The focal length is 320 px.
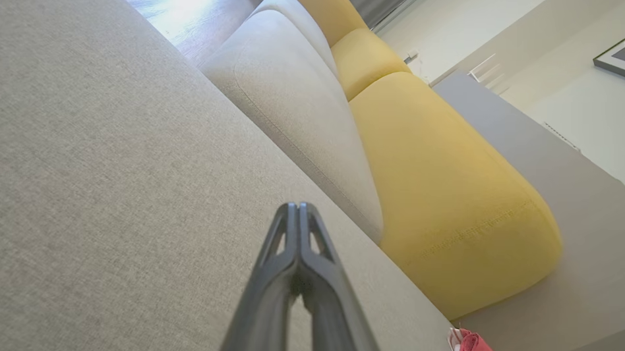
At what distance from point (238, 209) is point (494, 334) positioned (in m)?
0.87

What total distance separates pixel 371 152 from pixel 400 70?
733 mm

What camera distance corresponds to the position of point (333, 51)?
102.14 inches

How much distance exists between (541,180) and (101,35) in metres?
1.23

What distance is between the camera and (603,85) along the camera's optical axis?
4.788ft

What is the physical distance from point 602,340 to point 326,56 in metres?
1.64

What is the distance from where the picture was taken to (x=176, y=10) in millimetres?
1460

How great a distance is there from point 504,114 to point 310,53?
2.773ft

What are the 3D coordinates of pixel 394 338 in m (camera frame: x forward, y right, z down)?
(0.370, 0.095, 0.189)

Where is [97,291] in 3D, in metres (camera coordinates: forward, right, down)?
(0.154, -0.109, 0.059)

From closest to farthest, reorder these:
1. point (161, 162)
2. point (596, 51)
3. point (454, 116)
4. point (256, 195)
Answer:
point (161, 162) < point (256, 195) < point (454, 116) < point (596, 51)

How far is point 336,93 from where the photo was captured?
1.23m

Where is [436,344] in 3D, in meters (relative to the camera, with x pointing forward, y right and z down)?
(0.480, 0.186, 0.254)

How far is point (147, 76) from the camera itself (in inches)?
11.74

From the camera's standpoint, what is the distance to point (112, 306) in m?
0.16

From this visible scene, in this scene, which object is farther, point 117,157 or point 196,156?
point 196,156

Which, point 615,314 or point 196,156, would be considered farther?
point 615,314

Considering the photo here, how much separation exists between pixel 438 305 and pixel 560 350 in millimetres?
272

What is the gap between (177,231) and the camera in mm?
213

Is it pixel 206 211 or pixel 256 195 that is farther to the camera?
pixel 256 195

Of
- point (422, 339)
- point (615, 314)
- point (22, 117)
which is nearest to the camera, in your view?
point (22, 117)

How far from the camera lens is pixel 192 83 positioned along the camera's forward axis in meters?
0.36

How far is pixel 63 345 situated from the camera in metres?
0.13
